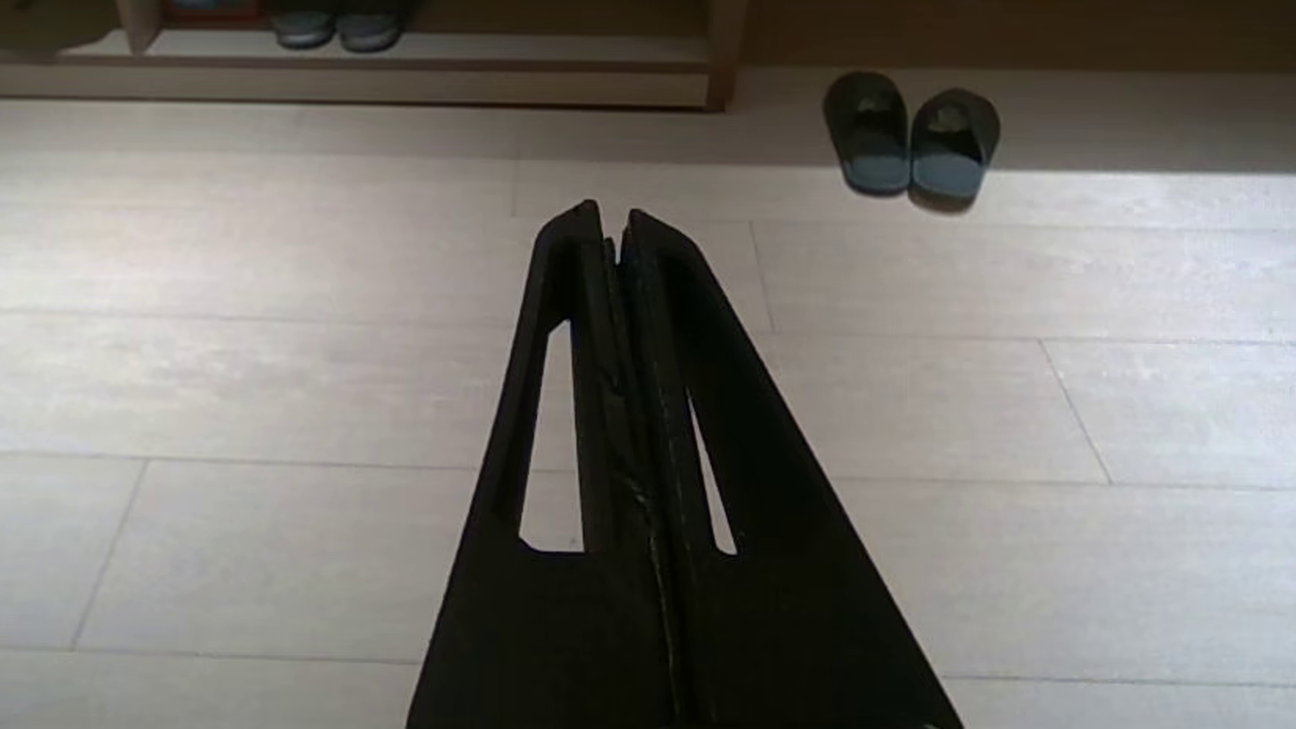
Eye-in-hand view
**Question:** How much is the width of the slipper located at (863, 102)? No need to be exact.
**Answer:** 0.1 meters

**Question:** What's the camera depth reading for the slipper located at (863, 102)? No need to be exact.
**Answer:** 1.4 meters

